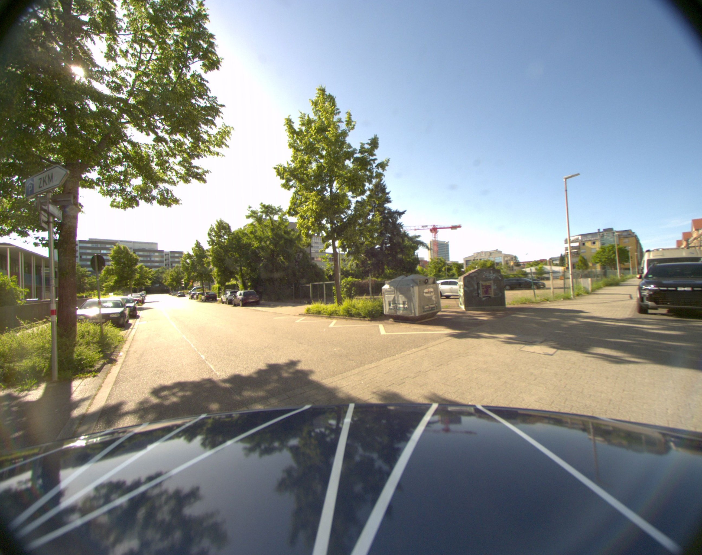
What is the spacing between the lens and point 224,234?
3066cm

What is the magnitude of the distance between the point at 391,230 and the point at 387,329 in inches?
1468

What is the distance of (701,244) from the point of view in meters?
57.5

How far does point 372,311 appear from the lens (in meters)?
9.94

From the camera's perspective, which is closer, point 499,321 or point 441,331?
point 441,331

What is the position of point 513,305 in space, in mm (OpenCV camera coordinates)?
(7821, 1236, 11946)

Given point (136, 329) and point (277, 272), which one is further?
point (277, 272)

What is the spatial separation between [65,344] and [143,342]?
2.67 metres

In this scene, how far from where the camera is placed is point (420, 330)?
7659 mm

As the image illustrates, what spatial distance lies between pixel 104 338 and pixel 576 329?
513 inches

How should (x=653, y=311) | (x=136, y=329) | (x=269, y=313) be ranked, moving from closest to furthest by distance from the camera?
1. (x=653, y=311)
2. (x=136, y=329)
3. (x=269, y=313)

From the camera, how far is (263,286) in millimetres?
29784

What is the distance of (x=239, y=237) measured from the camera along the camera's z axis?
29127mm

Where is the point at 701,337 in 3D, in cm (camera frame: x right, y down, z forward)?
(789, 130, 558)

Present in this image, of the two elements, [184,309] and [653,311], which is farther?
[184,309]

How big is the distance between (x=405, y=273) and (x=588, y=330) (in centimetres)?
3722

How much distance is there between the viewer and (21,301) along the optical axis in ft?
39.3

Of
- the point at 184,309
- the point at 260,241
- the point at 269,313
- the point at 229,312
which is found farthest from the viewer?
the point at 260,241

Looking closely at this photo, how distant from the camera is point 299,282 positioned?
31452mm

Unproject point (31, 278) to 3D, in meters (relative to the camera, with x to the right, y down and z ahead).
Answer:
(-40.74, -0.24, 31.30)

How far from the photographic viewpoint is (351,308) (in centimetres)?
1072

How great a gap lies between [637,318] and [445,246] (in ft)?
164

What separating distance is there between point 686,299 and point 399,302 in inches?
313
